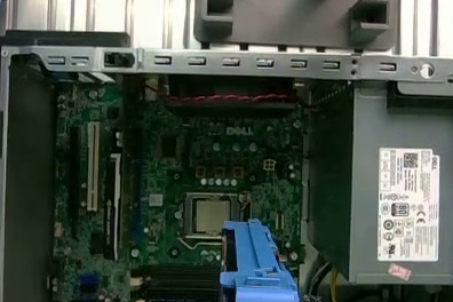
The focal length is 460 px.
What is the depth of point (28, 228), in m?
0.358
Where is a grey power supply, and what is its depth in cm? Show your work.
Pixel: (402, 191)
Endpoints: (399, 86), (399, 283)
Apparent size = 283 - 86 = 197 px
Physical size ≈ 13.4 cm
Distance from the camera = focal length × physical size / apparent size = 460 × 13.4 / 197 = 31.3 cm
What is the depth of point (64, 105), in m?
0.444
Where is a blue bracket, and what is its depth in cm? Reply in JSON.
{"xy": [259, 299], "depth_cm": 13.9}
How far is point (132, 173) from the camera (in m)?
0.405
